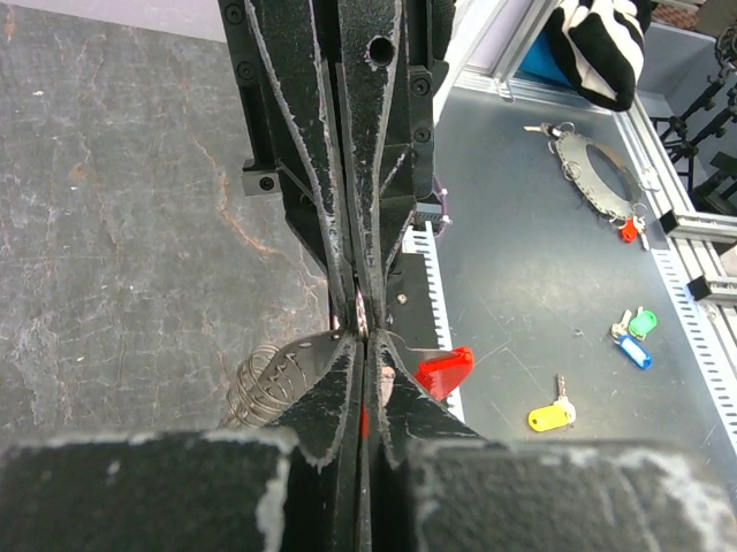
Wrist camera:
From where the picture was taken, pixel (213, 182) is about 0.566 metres away.
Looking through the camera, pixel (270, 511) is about 0.032 metres away.
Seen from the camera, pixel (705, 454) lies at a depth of 0.553 metres.
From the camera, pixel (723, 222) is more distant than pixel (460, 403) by 0.236 metres.
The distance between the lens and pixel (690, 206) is 0.784 metres.
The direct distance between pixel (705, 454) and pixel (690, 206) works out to 0.411 metres.
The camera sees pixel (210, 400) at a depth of 0.445 metres.
